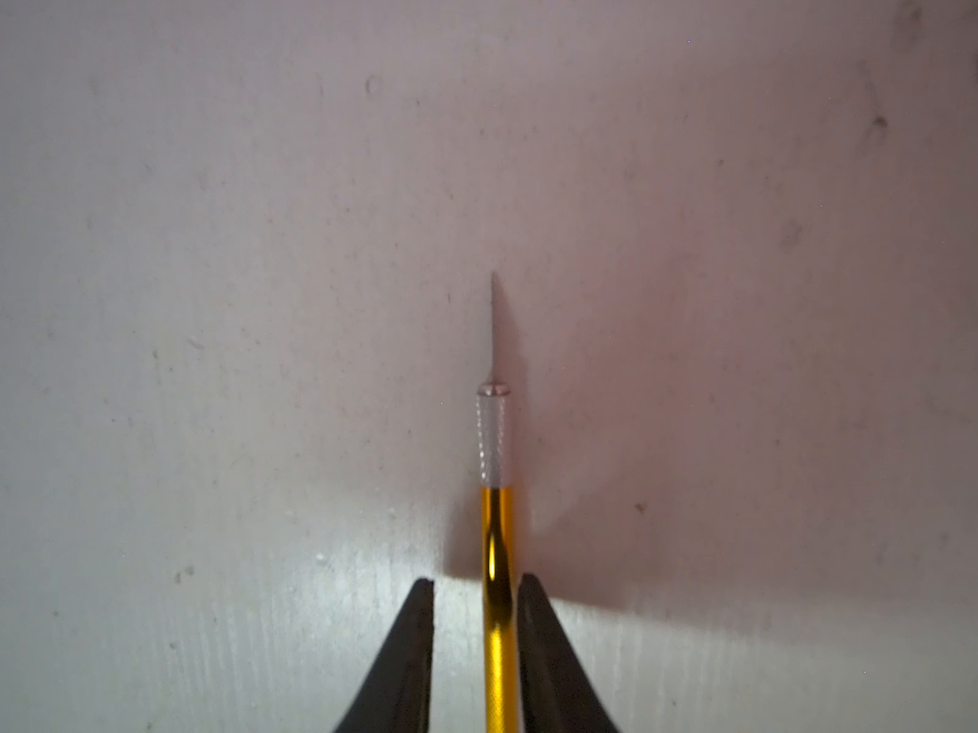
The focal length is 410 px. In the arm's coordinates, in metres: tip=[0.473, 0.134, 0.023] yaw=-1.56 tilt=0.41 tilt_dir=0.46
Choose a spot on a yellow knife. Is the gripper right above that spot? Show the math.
Yellow knife: pixel (497, 527)
Spot straight below the gripper: (485, 585)
Offset right in the image ≈ 0.003 m
Offset up in the image ≈ 0.014 m
Image right, in the arm's axes = (cos(yaw), sin(yaw)) = (cos(-1.56), sin(-1.56)) = (0.011, -1.000)
Image up, in the arm's axes = (-sin(yaw), cos(yaw)) = (1.000, 0.011)
Move = offset right × image right + offset up × image up = 0.003 × (0.011, -1.000) + 0.014 × (1.000, 0.011) = (0.014, -0.003) m
Goal = tip + move = (0.473, 0.134) + (0.014, -0.003) = (0.487, 0.131) m
Distance to move = √(0.014² + (-0.003)²) = 0.014 m
Lined up (within 0.02 m)? 0.014 < 0.02, so yes
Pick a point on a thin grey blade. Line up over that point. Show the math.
Thin grey blade: pixel (493, 324)
Spot straight below the gripper: (485, 585)
Offset right in the image ≈ 0.002 m
Offset up in the image ≈ 0.059 m
Image right, in the arm's axes = (cos(yaw), sin(yaw)) = (cos(-1.56), sin(-1.56)) = (0.011, -1.000)
Image up, in the arm's axes = (-sin(yaw), cos(yaw)) = (1.000, 0.011)
Move = offset right × image right + offset up × image up = 0.002 × (0.011, -1.000) + 0.059 × (1.000, 0.011) = (0.059, -0.001) m
Goal = tip + move = (0.473, 0.134) + (0.059, -0.001) = (0.532, 0.133) m
Distance to move = √(0.059² + (-0.001)²) = 0.059 m
Already lined up (within 0.02 m)? 0.059 ≥ 0.02, so no
